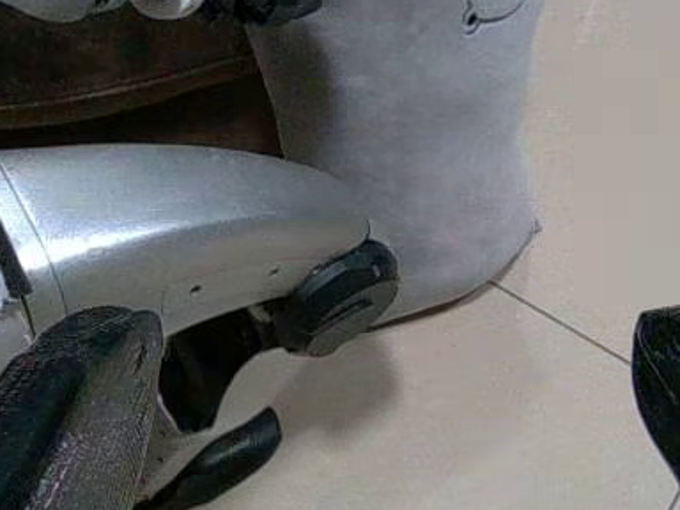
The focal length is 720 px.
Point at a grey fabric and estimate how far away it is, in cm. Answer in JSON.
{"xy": [401, 85], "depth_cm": 50.2}
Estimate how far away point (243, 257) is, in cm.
33.4
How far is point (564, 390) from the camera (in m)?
0.661
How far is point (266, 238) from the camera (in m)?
0.339
